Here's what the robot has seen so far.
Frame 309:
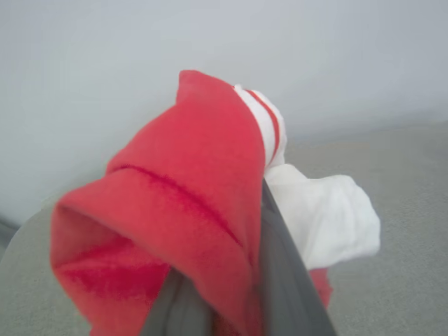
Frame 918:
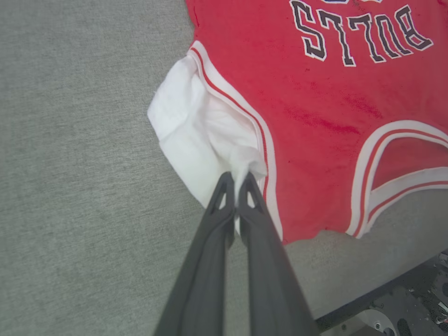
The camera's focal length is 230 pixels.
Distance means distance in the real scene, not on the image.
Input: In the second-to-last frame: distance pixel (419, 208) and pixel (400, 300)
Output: 0.151 m.
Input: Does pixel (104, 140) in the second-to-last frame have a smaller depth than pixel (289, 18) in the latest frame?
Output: No.
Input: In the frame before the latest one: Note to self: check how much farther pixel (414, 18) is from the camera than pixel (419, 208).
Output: 0.060 m.
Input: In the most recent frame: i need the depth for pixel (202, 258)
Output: 0.066 m.
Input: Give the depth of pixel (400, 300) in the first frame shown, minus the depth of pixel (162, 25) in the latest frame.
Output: 0.055 m.
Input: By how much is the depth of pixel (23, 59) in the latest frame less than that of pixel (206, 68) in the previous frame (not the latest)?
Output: 0.228 m.
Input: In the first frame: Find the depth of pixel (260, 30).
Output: 0.366 m.
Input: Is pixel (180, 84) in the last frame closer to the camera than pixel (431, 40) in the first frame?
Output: Yes.
